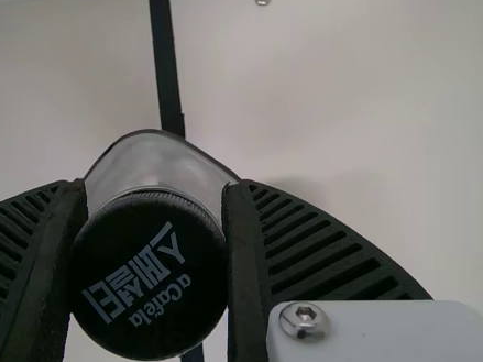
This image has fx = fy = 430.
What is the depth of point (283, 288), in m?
0.079
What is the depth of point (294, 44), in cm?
36.7
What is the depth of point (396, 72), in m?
0.363
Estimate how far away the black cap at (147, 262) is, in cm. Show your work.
Real size ≈ 3.9 cm
Edge pixels: (147, 192), (147, 359)
Size in the image = 359 - 192 = 167 px
Depth = focal length × real size / size in the image = 430 × 3.9 / 167 = 10.0 cm
